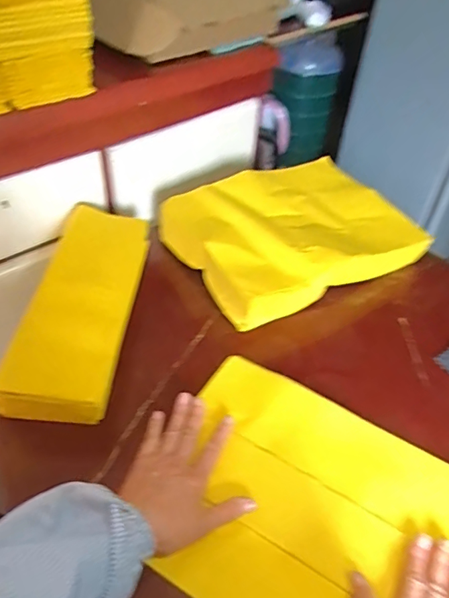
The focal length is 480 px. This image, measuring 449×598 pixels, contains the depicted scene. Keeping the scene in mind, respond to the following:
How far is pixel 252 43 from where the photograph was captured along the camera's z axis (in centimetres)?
87.8

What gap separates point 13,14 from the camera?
22.73 inches

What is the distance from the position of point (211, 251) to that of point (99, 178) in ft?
0.82

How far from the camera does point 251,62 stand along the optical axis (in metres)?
0.89

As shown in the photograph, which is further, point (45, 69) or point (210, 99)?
point (210, 99)

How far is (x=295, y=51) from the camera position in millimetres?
1481

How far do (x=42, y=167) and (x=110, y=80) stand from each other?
0.16 meters

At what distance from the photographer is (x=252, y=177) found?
2.758 feet

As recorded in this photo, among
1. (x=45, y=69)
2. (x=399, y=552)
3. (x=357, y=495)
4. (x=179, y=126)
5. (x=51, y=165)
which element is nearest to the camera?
(x=399, y=552)

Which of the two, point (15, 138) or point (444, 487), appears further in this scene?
point (15, 138)

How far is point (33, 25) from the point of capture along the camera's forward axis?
59.9 centimetres

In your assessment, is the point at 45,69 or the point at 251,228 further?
the point at 251,228

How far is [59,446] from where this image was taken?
1.04m

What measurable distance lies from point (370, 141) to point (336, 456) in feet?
4.30

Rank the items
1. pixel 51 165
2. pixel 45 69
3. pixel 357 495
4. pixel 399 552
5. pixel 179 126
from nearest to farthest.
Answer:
pixel 399 552 → pixel 357 495 → pixel 45 69 → pixel 51 165 → pixel 179 126

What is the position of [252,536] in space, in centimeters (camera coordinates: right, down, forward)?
(2.9, 24.7, 48.2)

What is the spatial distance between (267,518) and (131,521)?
156mm

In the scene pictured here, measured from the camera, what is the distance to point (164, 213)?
808mm

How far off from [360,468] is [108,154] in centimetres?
60.9

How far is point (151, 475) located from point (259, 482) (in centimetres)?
12.1

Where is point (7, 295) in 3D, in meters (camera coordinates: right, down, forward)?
(-0.350, -0.005, 0.765)

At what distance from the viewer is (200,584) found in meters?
0.45

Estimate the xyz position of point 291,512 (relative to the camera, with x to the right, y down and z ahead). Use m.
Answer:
(0.071, 0.228, 0.496)
